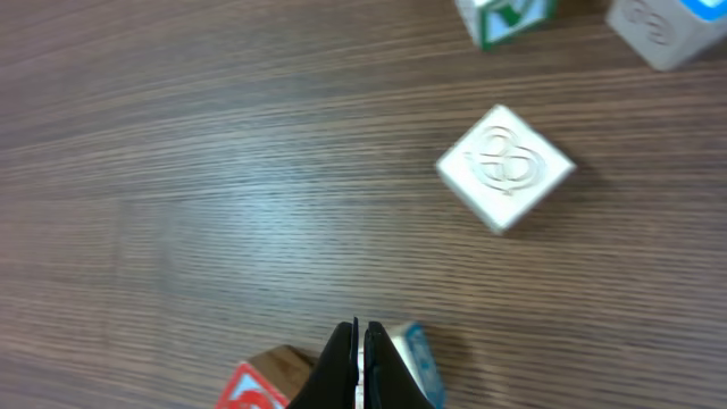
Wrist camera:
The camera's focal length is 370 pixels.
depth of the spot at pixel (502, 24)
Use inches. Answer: 5.6 inches.
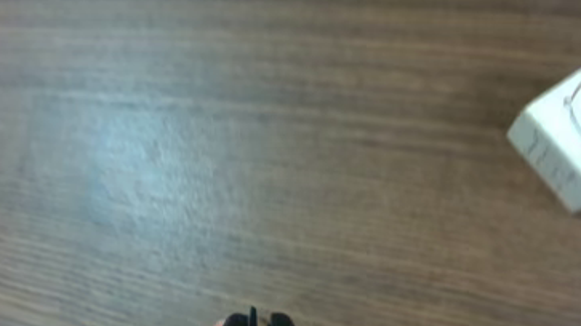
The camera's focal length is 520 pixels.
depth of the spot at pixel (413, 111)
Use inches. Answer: 7.2 inches.
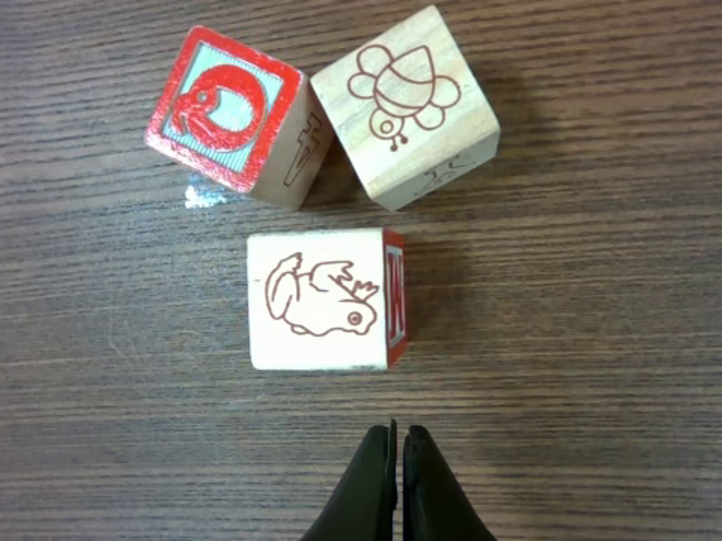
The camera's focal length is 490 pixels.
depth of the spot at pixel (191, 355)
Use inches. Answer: 5.7 inches.
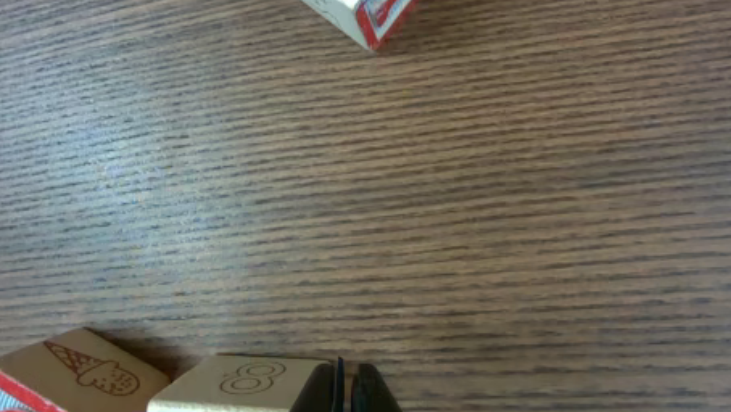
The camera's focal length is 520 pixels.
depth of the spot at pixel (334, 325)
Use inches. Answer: 4.9 inches.
